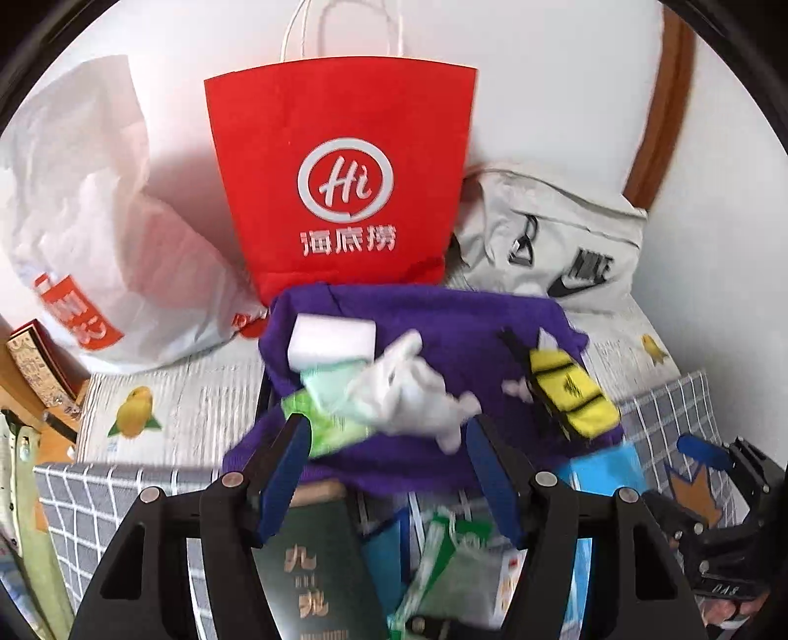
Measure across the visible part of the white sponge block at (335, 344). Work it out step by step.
Physical size ≈ 8.0 cm
Endpoints: (289, 341), (374, 347)
Apparent size = √((374 - 289)² + (347 - 341)²) = 85 px
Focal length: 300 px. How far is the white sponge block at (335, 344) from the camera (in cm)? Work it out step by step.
Depth = focal length · physical size / apparent size = 300 · 8.0 / 85 = 28.2 cm
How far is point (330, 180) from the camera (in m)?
0.236
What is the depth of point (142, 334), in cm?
21.5
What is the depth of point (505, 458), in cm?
8.4
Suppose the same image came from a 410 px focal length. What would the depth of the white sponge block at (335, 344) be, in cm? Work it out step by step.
Depth = focal length · physical size / apparent size = 410 · 8.0 / 85 = 38.6 cm
